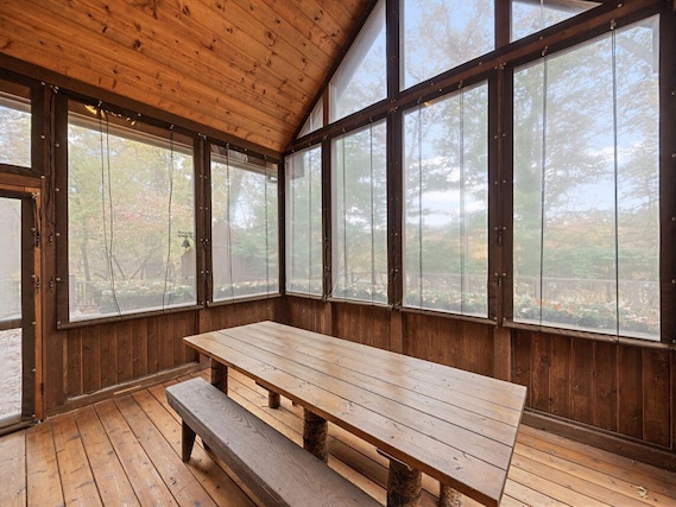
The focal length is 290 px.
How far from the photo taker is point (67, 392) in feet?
8.03

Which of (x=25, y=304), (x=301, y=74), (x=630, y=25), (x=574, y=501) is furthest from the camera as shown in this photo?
(x=301, y=74)

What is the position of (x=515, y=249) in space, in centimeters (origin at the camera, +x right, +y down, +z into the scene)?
(131, -3, 208)

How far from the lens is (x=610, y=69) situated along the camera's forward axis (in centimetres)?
173

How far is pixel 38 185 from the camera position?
7.54 ft

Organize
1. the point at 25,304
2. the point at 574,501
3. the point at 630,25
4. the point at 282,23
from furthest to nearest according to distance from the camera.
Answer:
the point at 282,23
the point at 25,304
the point at 630,25
the point at 574,501

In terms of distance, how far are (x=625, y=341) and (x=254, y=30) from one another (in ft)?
12.2

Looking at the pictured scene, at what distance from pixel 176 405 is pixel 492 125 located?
2.84 m

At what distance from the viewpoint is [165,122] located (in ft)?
9.62

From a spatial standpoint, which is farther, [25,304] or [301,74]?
[301,74]

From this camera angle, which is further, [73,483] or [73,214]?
[73,214]

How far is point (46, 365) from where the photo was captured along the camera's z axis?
7.72 feet

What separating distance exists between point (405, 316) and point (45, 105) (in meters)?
3.39

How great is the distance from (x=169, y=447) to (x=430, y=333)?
212 cm

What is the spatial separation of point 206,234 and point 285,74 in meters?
1.93

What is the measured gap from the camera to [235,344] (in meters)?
1.93

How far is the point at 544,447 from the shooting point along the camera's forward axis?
1.84 metres

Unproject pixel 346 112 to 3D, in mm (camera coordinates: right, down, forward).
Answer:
(104, -1598, 3281)

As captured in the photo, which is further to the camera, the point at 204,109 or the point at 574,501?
the point at 204,109

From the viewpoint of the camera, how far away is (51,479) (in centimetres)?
172

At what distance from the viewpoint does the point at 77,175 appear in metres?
2.47

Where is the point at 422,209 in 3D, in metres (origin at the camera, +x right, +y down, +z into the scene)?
(0.76, -0.39, 2.57)

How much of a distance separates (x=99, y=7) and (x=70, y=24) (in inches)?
9.3
